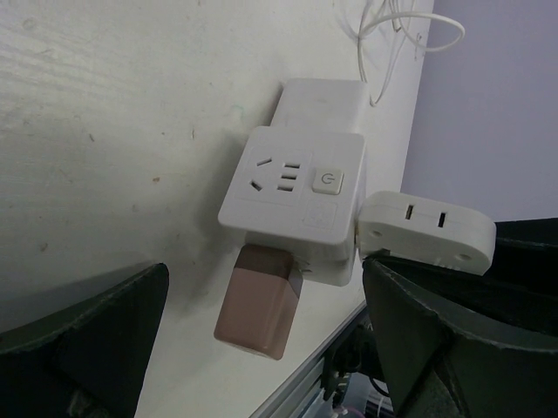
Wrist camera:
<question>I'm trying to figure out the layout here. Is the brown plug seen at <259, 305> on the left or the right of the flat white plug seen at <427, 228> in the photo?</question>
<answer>left</answer>
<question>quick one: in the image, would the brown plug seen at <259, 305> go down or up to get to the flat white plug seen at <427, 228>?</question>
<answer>up</answer>
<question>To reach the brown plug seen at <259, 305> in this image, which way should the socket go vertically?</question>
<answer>down</answer>
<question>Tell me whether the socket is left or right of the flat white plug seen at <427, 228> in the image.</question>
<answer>left</answer>
